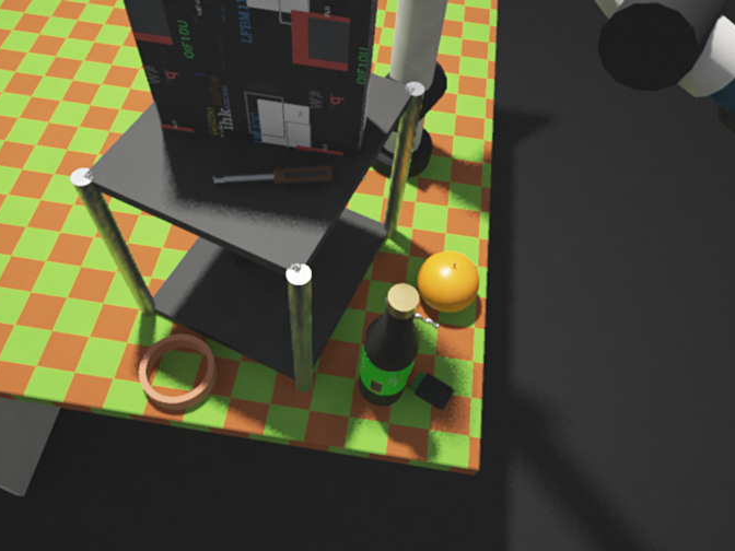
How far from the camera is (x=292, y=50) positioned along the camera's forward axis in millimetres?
510

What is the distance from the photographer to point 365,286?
855mm

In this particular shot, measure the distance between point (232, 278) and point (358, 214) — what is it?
8.19 inches

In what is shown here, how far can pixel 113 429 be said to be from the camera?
157.7 centimetres

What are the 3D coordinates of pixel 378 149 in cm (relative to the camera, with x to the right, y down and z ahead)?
(1.2, -13.1, 62.9)

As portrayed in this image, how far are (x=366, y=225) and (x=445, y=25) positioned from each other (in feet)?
1.668

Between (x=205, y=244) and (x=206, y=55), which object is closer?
(x=206, y=55)

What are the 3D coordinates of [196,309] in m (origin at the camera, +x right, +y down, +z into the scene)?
(-0.227, 0.046, 0.801)

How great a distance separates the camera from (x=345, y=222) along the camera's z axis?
0.892m

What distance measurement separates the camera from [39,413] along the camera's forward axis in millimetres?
1494

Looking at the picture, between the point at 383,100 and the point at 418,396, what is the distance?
0.364 meters

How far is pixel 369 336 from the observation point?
654 mm

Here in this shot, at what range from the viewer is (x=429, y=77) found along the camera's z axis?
822 millimetres

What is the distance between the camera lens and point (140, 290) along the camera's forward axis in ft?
2.459

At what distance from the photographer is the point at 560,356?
70.13 inches

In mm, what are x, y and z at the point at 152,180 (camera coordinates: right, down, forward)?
(-207, -91, 580)

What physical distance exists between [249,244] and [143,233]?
1.280ft

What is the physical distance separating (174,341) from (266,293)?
0.135 m

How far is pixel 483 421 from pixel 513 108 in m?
1.226

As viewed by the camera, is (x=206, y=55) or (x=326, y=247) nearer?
(x=206, y=55)
